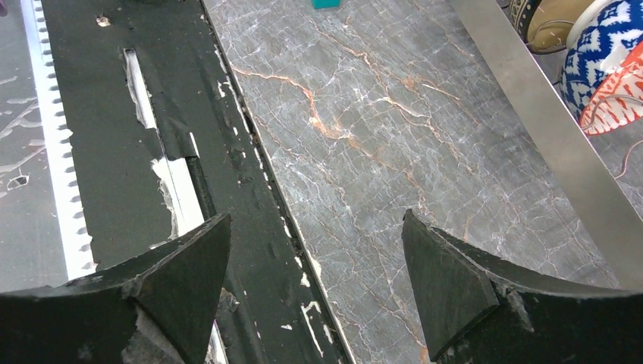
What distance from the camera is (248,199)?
8.61 inches

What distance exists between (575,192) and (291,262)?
177 millimetres

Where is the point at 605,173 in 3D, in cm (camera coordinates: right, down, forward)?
(15.5, -0.5, 17.6)

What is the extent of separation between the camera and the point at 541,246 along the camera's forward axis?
0.778 ft

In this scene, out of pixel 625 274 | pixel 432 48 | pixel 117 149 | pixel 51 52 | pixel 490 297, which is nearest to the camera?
pixel 490 297

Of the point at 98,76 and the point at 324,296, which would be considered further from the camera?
the point at 98,76

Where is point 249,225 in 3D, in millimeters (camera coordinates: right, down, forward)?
(-45, 28, 212)

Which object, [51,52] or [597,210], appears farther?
[51,52]

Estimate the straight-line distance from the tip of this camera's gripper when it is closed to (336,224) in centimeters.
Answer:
7.4

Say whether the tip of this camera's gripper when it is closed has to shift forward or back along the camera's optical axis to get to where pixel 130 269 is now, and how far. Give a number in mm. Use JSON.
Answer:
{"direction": "back", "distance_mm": 66}

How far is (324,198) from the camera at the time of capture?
0.746 feet

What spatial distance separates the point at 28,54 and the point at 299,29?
20.2 cm

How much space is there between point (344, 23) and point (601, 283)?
0.940 ft

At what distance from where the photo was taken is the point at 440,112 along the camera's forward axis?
0.270 meters

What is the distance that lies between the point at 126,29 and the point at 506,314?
0.302 metres

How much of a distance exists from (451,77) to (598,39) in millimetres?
110

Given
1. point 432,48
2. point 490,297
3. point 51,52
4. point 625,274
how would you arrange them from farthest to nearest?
point 432,48
point 51,52
point 625,274
point 490,297

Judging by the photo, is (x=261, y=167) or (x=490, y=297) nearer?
(x=490, y=297)

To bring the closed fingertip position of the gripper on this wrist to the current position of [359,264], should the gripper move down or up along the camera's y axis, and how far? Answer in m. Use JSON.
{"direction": "down", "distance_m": 0.036}

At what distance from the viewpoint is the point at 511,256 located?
23.1 centimetres

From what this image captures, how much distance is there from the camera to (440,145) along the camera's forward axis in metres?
0.258

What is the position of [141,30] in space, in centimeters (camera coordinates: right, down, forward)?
(-14.0, -11.9, 25.4)

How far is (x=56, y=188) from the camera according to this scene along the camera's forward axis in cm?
20.1

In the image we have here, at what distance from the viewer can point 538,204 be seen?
25.1 cm

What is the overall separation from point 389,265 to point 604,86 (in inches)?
6.46

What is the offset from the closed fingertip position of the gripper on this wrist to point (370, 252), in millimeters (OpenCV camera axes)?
(35, 29, 68)

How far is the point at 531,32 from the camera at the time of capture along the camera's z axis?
0.236m
